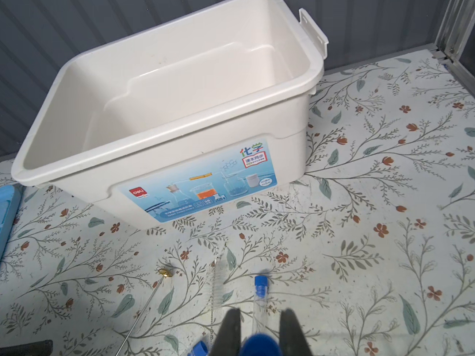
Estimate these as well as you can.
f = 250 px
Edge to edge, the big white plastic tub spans 0.303 m.
